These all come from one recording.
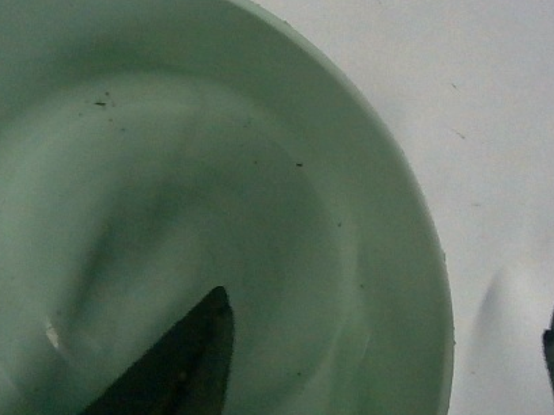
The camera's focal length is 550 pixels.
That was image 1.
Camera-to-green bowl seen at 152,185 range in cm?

~13.1 centimetres

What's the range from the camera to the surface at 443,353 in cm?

~9.1 centimetres

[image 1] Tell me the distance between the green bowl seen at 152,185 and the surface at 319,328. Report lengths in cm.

~5.1 centimetres

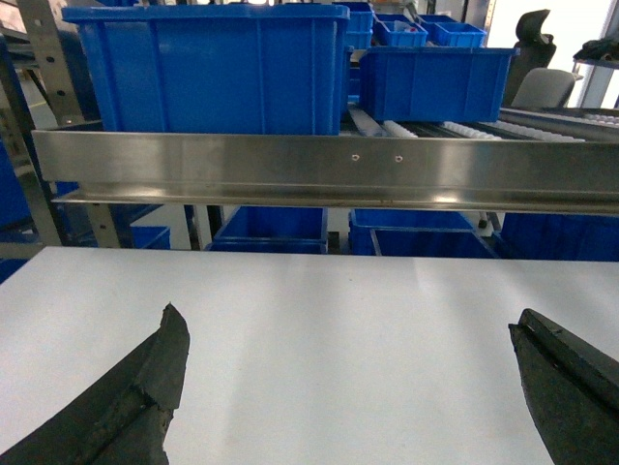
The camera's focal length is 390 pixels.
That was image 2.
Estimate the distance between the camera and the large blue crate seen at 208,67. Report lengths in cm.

~50.1 centimetres

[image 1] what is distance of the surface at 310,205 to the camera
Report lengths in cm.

~12.3 centimetres

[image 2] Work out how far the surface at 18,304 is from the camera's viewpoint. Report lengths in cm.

~51.5 centimetres

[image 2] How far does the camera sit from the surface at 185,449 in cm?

~34.3 centimetres

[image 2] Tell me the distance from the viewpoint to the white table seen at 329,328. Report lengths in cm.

~47.4 centimetres

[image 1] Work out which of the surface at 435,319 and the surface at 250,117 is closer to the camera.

the surface at 435,319

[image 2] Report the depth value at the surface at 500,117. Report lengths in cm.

~110.2 centimetres

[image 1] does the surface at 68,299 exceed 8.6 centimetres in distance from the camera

yes

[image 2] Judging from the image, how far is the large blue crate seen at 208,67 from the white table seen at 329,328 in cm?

~36.4 centimetres

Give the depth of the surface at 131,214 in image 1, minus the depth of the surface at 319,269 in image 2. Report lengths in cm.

-44.8 centimetres

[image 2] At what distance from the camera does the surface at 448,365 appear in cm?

~42.6 centimetres

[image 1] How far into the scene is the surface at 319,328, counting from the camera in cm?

~12.6 centimetres

